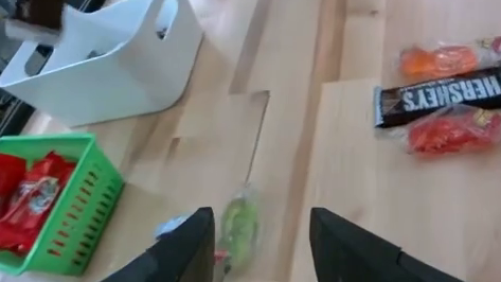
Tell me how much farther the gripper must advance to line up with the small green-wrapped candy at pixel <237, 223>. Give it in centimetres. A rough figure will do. About 11 cm, forward only.
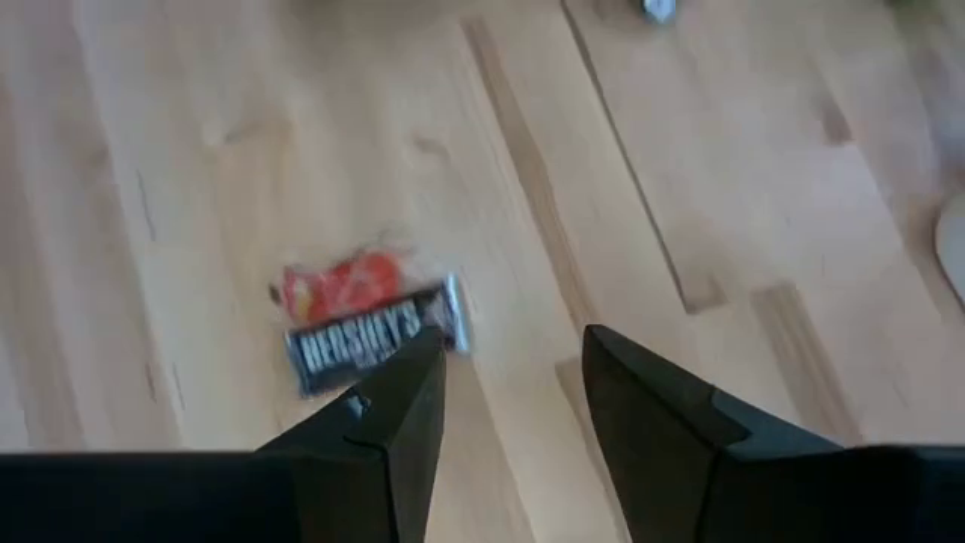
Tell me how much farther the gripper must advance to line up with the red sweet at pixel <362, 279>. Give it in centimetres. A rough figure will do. About 9 cm, forward only.
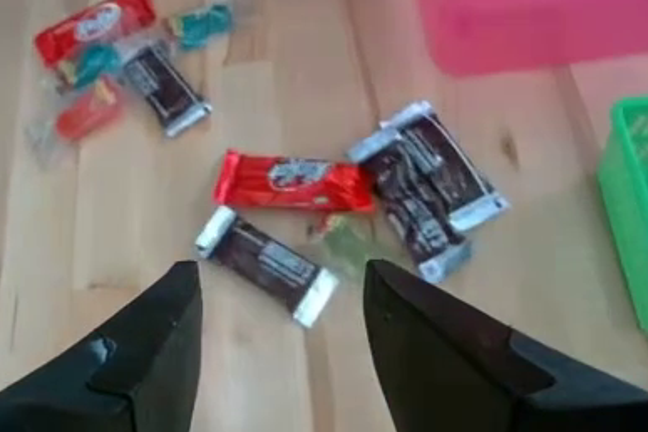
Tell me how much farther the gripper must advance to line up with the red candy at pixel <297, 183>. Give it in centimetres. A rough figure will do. About 19 cm, forward only.
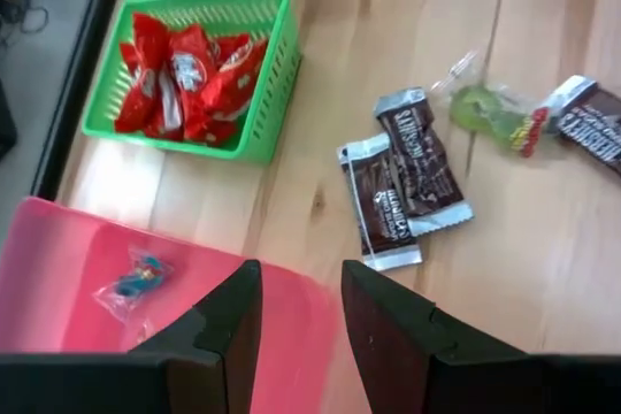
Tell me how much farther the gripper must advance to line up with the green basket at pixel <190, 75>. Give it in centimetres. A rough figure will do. About 18 cm, forward only.
